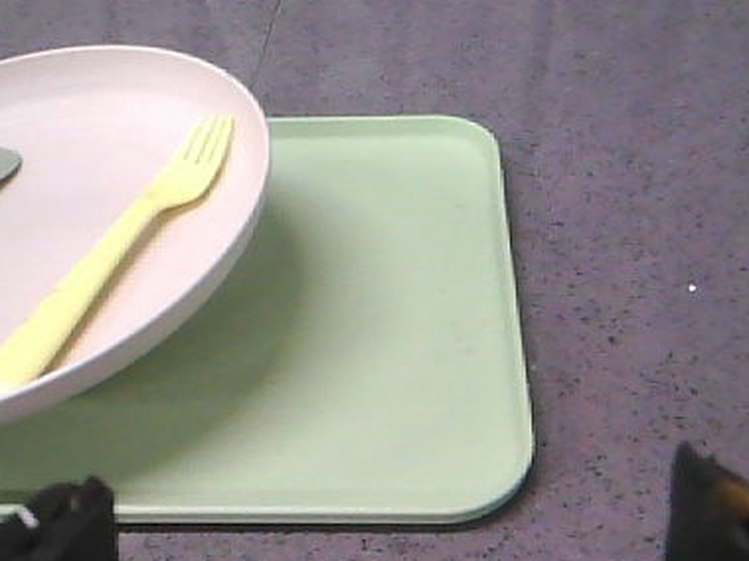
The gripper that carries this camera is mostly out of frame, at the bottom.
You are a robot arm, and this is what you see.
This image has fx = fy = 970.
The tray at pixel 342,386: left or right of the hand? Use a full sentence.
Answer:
Aligning the TCP with the tray at pixel 342,386 requires a shift to the left.
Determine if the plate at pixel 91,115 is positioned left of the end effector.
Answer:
yes
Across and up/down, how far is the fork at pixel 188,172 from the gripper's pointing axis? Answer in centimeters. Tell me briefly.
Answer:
The gripper should go 8.7 cm left and 4.1 cm down.
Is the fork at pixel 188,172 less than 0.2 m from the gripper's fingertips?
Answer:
no
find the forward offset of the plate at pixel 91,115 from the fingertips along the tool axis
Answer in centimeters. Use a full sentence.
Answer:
The plate at pixel 91,115 lies ahead of the gripper tips, along the gripper axis, by 39.2 cm.
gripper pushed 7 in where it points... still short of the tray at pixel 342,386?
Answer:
yes
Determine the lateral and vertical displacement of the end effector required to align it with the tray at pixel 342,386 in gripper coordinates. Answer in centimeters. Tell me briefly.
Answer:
You'd move 1.4 cm left and 10.8 cm down.
